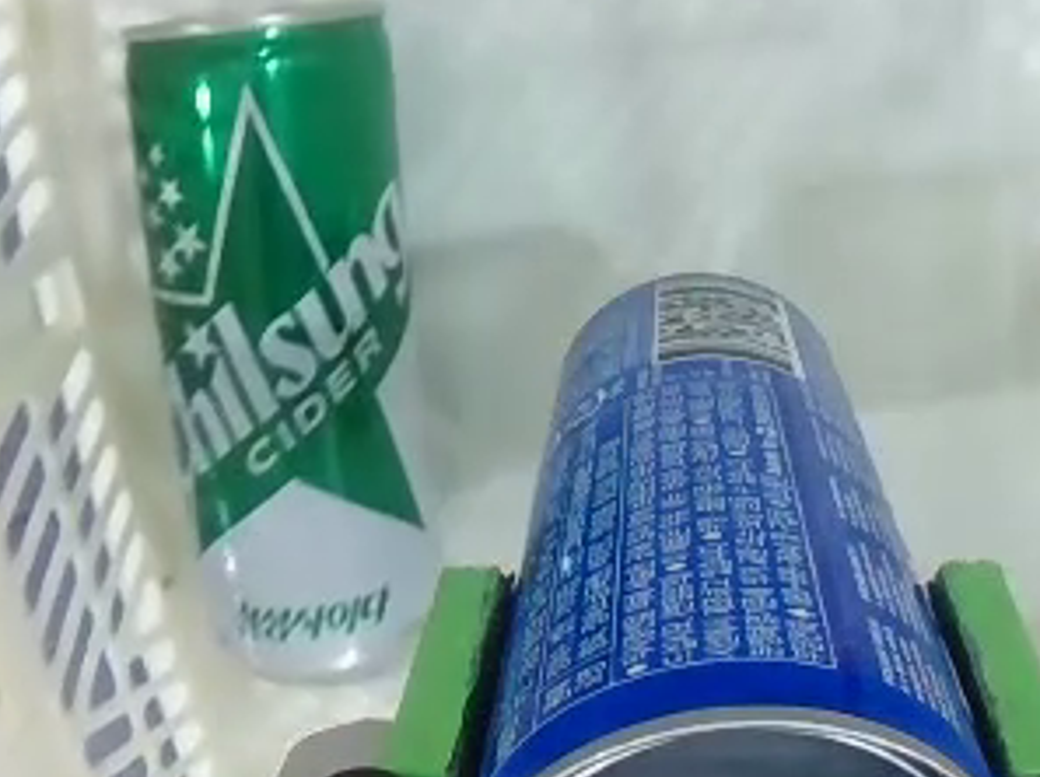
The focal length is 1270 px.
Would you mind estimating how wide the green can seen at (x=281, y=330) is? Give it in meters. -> 0.05 m
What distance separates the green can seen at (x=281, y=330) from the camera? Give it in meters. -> 0.23 m
